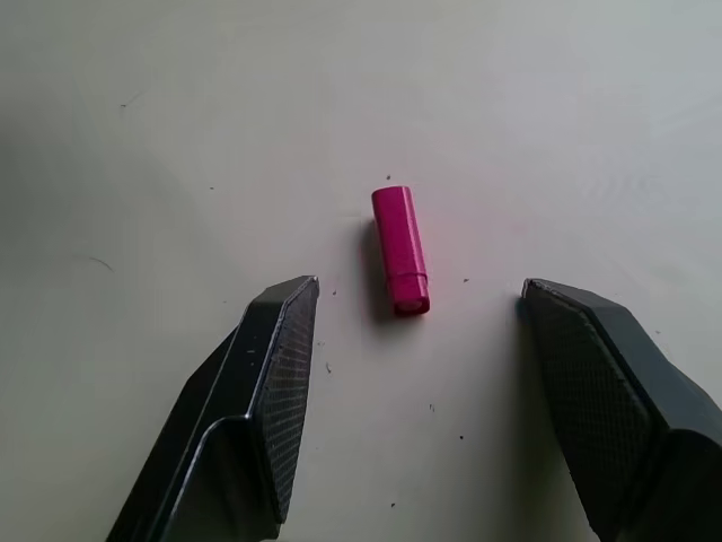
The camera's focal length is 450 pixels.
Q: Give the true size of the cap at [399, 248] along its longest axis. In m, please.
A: Around 0.031 m long.
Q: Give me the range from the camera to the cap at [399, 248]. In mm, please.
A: Around 100 mm.
